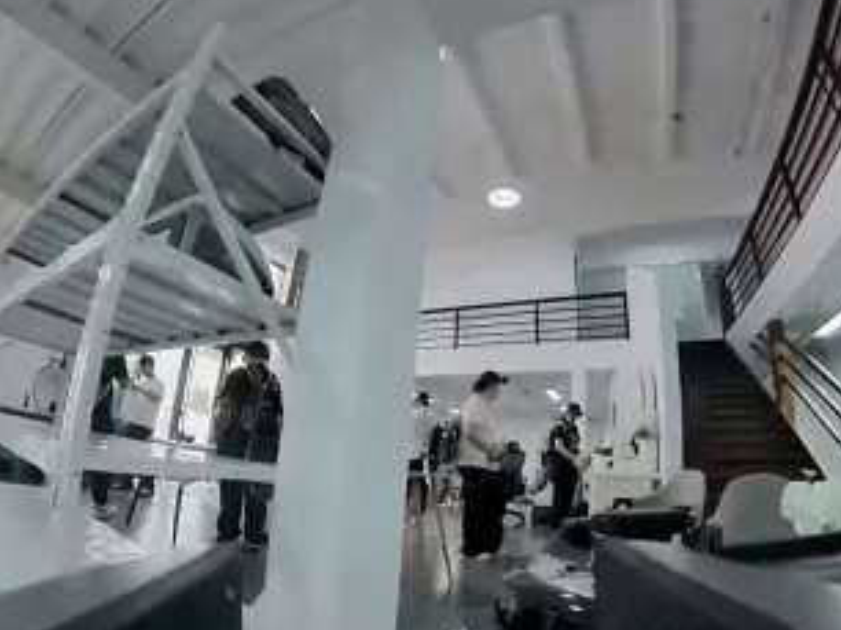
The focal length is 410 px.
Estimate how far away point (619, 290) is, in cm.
631.2
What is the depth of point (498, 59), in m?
4.729
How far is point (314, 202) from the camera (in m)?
1.282
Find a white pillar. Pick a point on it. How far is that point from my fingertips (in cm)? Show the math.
Where the fingertips would meet: pixel (452, 540), depth ≈ 11.0 cm
White pillar: pixel (344, 447), depth ≈ 84.0 cm
Ahead = object depth − fingertip depth = 84.0 − 11.0 = 73.0 cm
Right of the fingertips ≈ -17.3 cm
Down from the fingertips ≈ 15.0 cm
Total distance = √(ahead² + right² + down²) = √(73.0² + (-17.3)² + 15.0²) = 76.5 cm
